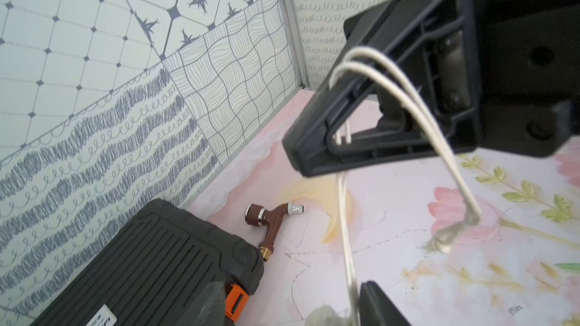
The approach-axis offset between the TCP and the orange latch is 168 millimeters.
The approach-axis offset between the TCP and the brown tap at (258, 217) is 304 millimeters.
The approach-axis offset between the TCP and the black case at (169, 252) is 230 millimeters.
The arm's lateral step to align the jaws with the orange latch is 75 millimeters left.
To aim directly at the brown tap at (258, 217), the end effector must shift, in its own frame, down.
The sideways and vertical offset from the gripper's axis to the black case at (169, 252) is 197 millimeters left and 224 millimeters down.
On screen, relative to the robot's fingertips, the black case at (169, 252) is higher.
